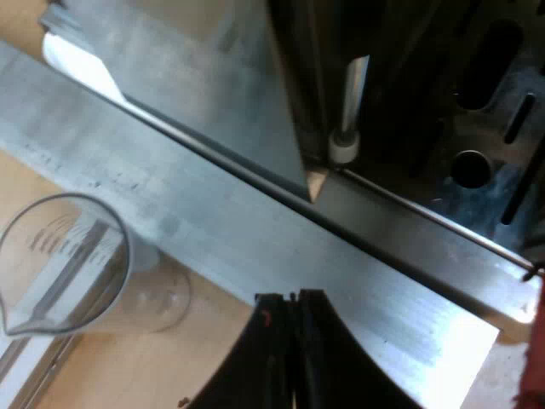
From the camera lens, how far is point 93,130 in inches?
10.94

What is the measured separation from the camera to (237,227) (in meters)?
0.258

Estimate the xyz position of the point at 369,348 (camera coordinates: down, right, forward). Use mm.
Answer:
(60, 41, 238)

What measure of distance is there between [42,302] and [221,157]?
0.362ft

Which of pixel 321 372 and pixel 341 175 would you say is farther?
pixel 341 175

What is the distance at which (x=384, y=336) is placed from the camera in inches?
9.39

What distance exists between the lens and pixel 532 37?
26.6cm

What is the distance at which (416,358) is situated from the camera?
23.5 centimetres

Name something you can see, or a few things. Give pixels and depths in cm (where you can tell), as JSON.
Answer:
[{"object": "clear measuring glass", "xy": [68, 264]}, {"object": "slotted drip tray", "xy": [485, 94], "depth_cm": 26.1}]

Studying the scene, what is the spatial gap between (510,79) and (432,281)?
4.32 inches

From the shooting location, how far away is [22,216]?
0.203 m

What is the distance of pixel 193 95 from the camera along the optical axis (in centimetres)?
22.0

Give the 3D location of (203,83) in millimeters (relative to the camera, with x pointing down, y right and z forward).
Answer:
(-52, -29, 202)

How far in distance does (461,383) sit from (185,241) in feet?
0.473

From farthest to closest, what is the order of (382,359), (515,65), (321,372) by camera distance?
(515,65)
(382,359)
(321,372)

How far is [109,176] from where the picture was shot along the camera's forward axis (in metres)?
0.270

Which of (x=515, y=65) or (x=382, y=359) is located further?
(x=515, y=65)

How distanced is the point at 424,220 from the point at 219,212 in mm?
101
